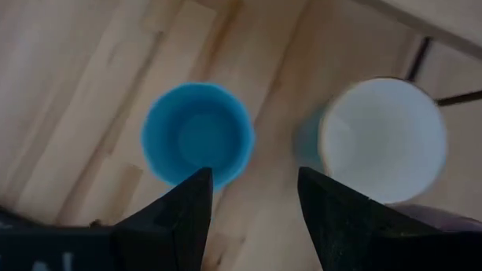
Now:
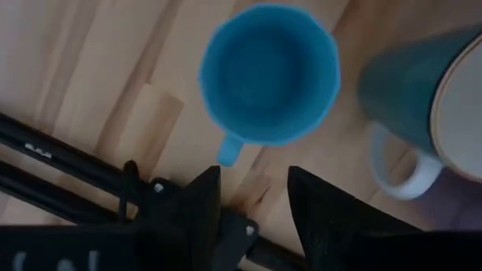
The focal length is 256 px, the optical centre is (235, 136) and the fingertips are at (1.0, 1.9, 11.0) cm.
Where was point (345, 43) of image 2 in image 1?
[275, 112]
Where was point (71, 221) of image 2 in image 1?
out of view
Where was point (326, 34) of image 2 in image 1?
[239, 100]
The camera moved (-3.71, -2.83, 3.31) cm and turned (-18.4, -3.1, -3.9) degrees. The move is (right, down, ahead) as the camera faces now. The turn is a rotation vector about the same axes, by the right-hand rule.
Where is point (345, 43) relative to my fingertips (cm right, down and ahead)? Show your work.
Same point in image 1: (275, 112)
Lens distortion: small
Corrected for the turn = (275, 112) rotated by (18.4, 3.1, 3.9) degrees = (298, 26)
Shift in x = 298 − 345 = -47 px
Pixels from centre = 298 − 235 = 63 px
Depth = (focal length × move right − pixels from centre × move ahead) / shift = (256 × (-3.71) − 63 × 3.31) / (-47) = (-949.76 − 208.53) / (-47) = -1158.29 / (-47) = 24.6 cm
Right of the camera ≈ 10.7 cm
Down from the camera ≈ -9.1 cm
Offset = (right, down, depth) − fingertips = (10.7, -9.1, 24.6) − (1.0, 1.9, 11.0) = (9.7, -11.0, 13.6) cm
Is that point where the fingertips would close? no
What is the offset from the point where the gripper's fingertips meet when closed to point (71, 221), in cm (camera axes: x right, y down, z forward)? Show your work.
Same point in image 1: out of view, so can't triangulate
Estimated depth ≈ 27.4 cm
Right of the camera ≈ -17.8 cm
Down from the camera ≈ 9.2 cm
Offset = (right, down, depth) − fingertips = (-17.8, 9.2, 27.4) − (1.0, 1.9, 11.0) = (-18.8, 7.3, 16.4) cm
Is that point where the fingertips would close? no
